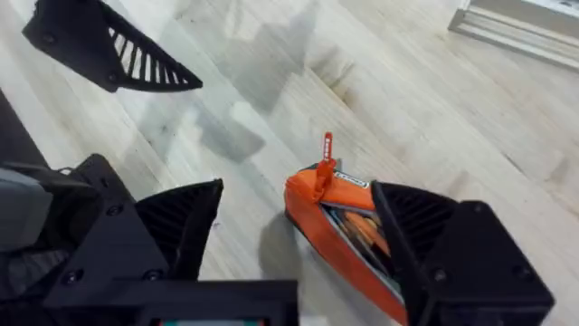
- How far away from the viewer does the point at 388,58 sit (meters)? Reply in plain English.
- Around 0.424 m.
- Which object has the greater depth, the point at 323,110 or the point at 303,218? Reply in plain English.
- It's the point at 323,110.
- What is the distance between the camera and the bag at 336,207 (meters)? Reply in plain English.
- 0.305 m or so.
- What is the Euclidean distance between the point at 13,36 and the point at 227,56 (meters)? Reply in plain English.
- 0.358 m
